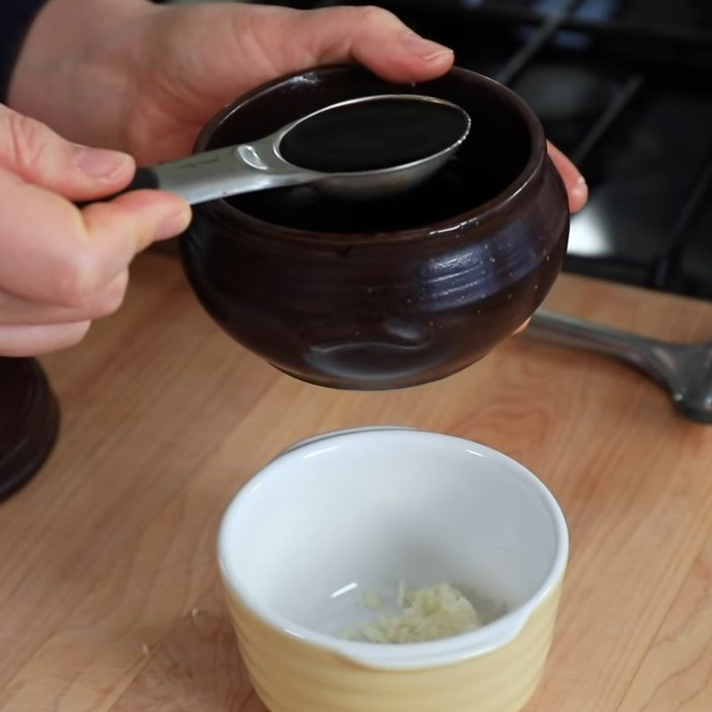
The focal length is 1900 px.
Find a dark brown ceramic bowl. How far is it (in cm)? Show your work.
Location: (386, 247)
Opposite edges: (191, 282), (565, 207)
Apparent size = sqrt((565 - 191)^2 + (282 - 207)^2) = 381 px
Actual size ≈ 10.5 cm
Distance = focal length * actual size / apparent size = 1900 * 10.5 / 381 = 52.4 cm
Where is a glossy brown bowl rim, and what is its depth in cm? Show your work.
Location: (408, 232)
Opposite edges: (199, 208), (544, 160)
Apparent size = sqrt((544 - 199)^2 + (208 - 160)^2) = 348 px
Actual size ≈ 9.4 cm
Distance = focal length * actual size / apparent size = 1900 * 9.4 / 348 = 51.3 cm
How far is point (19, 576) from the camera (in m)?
0.62
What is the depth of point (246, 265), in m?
0.52
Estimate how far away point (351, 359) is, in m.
0.52
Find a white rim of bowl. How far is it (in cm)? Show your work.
Location: (401, 651)
Opposite edges: (217, 554), (556, 584)
Apparent size = sqrt((556 - 217)^2 + (584 - 554)^2) = 340 px
Actual size ≈ 9.1 cm
Distance = focal length * actual size / apparent size = 1900 * 9.1 / 340 = 50.9 cm
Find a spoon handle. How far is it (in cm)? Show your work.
Location: (216, 174)
Opposite edges: (104, 198), (311, 176)
Apparent size = sqrt((311 - 104)^2 + (198 - 176)^2) = 208 px
Actual size ≈ 5.7 cm
Distance = focal length * actual size / apparent size = 1900 * 5.7 / 208 = 52.1 cm
